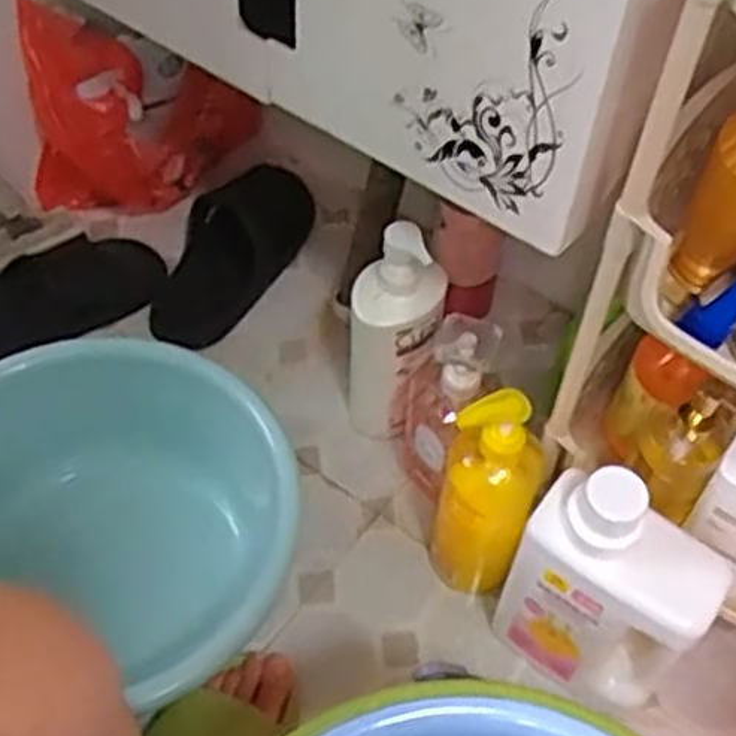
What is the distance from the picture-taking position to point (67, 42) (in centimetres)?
104.6

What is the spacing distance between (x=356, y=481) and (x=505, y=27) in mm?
545

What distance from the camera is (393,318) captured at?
2.893 ft

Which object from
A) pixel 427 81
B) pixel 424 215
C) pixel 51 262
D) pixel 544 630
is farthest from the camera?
pixel 51 262

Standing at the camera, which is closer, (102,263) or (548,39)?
(548,39)

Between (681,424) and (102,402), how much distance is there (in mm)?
516

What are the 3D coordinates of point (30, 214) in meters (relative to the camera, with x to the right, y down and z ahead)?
(-0.371, -0.170, 1.110)

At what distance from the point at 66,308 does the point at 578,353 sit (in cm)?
59.9

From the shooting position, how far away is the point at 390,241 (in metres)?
0.85

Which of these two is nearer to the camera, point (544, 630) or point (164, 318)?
point (544, 630)

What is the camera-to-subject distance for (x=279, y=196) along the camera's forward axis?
3.823 feet

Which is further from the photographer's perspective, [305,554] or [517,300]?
[517,300]

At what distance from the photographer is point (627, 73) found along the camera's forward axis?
1.945 feet

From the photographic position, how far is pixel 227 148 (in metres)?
1.17

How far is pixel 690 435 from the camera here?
82.6 centimetres

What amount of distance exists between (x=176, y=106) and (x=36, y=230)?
207mm

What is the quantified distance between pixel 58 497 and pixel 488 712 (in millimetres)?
508

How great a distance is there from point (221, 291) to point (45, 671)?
0.76 metres

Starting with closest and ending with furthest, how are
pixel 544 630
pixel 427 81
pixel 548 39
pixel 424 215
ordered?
pixel 548 39 < pixel 427 81 < pixel 544 630 < pixel 424 215

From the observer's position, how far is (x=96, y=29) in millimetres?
1060

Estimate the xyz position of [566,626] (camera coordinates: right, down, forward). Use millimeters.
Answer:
(160, 209, 787)

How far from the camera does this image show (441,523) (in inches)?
34.79

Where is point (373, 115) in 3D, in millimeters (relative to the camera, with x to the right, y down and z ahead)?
(5, -182, 713)
